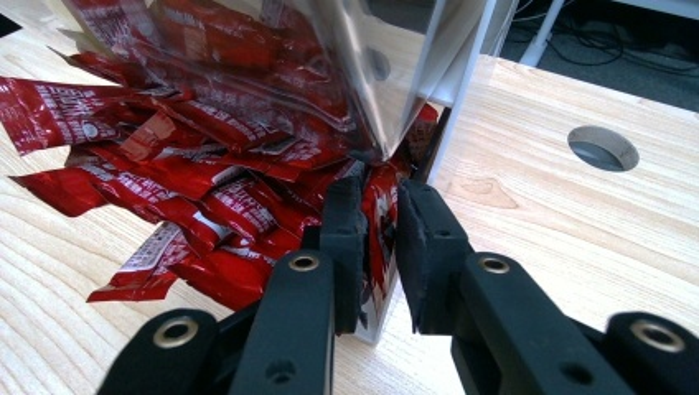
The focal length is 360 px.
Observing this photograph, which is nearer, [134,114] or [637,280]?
[134,114]

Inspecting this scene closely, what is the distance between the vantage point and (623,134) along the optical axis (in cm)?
28.1

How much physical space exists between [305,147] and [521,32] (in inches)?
71.76

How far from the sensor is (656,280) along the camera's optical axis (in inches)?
8.06

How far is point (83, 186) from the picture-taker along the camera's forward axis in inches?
4.84

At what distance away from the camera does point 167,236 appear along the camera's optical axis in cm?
11.7

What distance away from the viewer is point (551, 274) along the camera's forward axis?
20.7cm

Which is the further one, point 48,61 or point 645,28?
point 645,28

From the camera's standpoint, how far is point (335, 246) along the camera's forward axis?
75mm

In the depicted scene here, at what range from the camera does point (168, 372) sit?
49 mm

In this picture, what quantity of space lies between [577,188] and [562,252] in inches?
2.27

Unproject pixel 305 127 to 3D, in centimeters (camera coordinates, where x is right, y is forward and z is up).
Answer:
(-1.1, 8.9, 1.7)

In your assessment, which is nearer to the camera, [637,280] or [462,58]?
[462,58]

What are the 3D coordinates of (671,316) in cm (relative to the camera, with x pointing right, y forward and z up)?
(17.4, 19.2, -6.5)

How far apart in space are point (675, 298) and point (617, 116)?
0.532 ft

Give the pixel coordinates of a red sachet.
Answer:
[379, 216]

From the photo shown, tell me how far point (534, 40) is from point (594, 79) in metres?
0.285

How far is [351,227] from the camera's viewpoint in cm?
7.6
